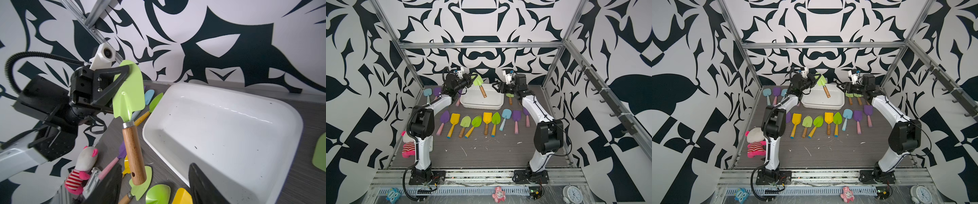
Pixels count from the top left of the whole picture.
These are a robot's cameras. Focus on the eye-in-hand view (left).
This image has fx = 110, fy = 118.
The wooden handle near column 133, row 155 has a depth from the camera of 162 millimeters.
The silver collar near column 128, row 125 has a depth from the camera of 172 millimeters.
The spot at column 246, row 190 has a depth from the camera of 247 millimeters.
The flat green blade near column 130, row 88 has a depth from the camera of 180 millimeters.
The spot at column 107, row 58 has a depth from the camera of 244 millimeters.
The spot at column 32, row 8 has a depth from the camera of 469 millimeters.
